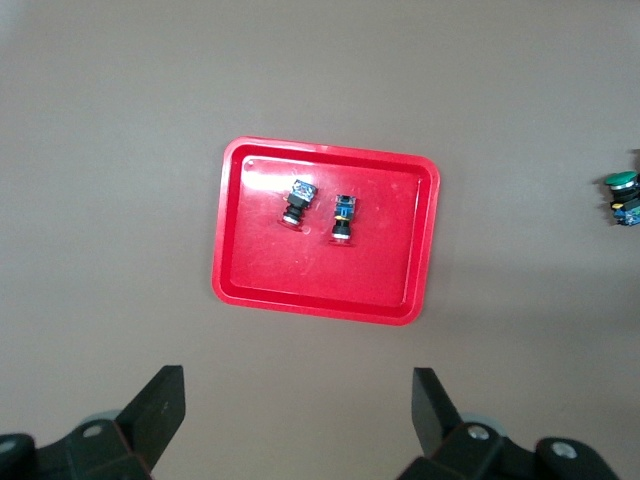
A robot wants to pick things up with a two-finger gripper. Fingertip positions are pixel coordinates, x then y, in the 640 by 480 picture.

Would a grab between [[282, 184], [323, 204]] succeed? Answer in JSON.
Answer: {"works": true}

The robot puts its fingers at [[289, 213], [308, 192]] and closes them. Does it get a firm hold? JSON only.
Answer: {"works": false, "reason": "too_narrow"}

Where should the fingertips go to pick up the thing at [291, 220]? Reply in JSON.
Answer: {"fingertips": [[283, 196], [314, 210]]}

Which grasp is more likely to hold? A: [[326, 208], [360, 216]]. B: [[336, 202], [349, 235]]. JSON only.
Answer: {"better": "A", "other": "too_narrow"}

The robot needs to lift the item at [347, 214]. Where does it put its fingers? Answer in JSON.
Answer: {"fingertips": [[328, 216], [357, 220]]}

